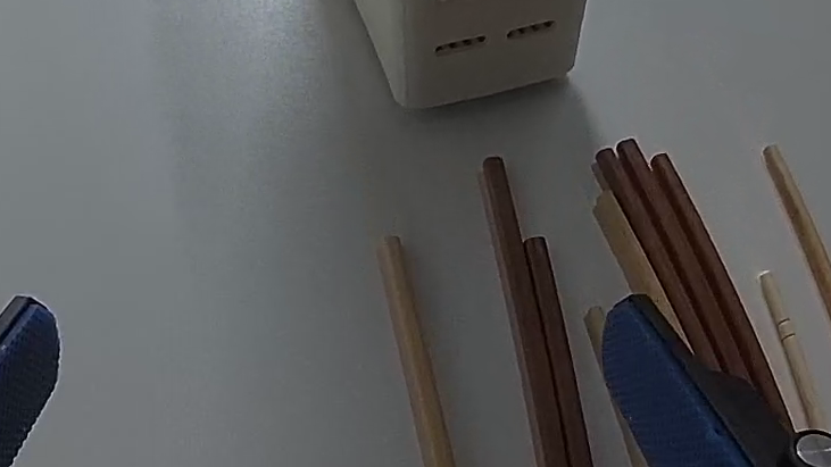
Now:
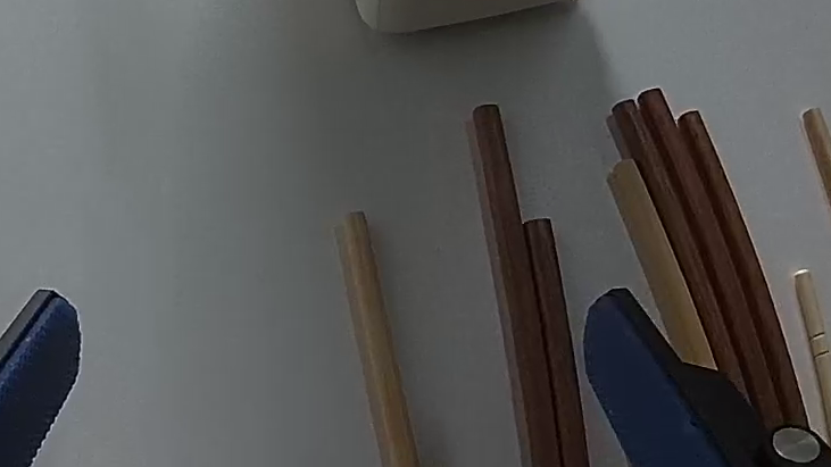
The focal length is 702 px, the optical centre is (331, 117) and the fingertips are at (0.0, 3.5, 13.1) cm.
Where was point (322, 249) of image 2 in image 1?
[364, 271]
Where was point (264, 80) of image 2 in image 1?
[320, 148]
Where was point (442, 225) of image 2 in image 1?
[461, 248]
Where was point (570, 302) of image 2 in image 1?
[565, 303]
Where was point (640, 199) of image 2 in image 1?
[620, 224]
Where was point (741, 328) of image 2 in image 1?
[715, 325]
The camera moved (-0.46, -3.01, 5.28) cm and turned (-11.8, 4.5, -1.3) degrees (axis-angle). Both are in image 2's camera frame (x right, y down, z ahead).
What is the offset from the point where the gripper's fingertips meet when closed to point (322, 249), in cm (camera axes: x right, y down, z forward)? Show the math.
In image 1: (364, 271)
Lens distortion: small
With the camera's turn undone = (364, 271) rotated by (11.8, -4.5, 1.3) degrees = (307, 124)
Parallax in y = 124 − 249 = -125 px
Pixels from centre = 124 − 117 = 7 px
Depth = (focal length × move down − pixels from centre × move ahead) / parallax = (702 × (-3.01) − 7 × 5.28) / (-125) = (-2113.02 − 36.96) / (-125) = -2149.98 / (-125) = 17.2 cm
Right of the camera = (x − centre x) × depth / focal length = (322 − 331) × 17.2 / 702 = -0.2 cm
Down from the camera = (y − centre y) × depth / focal length = (249 − 117) × 17.2 / 702 = 3.2 cm
Offset = (right, down, depth) − fingertips = (-0.2, 3.2, 17.2) − (0.0, 3.5, 13.1) = (-0.2, -0.3, 4.1) cm
Between the fingers? no
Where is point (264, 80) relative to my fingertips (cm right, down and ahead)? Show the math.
In image 1: (320, 148)
Lens distortion: small
With the camera's turn undone = (320, 148) rotated by (11.8, -4.5, 1.3) degrees = (265, 1)
Parallax in y = 1 − 80 = -79 px
Pixels from centre = 1 − 117 = -116 px
Depth = (focal length × move down − pixels from centre × move ahead) / parallax = (702 × (-3.01) − (-116) × 5.28) / (-79) = (-2113.02 − (-612.48)) / (-79) = -1500.54 / (-79) = 19.0 cm
Right of the camera = (x − centre x) × depth / focal length = (264 − 331) × 19.0 / 702 = -1.8 cm
Down from the camera = (y − centre y) × depth / focal length = (80 − 117) × 19.0 / 702 = -1.0 cm
Offset = (right, down, depth) − fingertips = (-1.8, -1.0, 19.0) − (0.0, 3.5, 13.1) = (-1.8, -4.5, 5.9) cm
Between the fingers? no
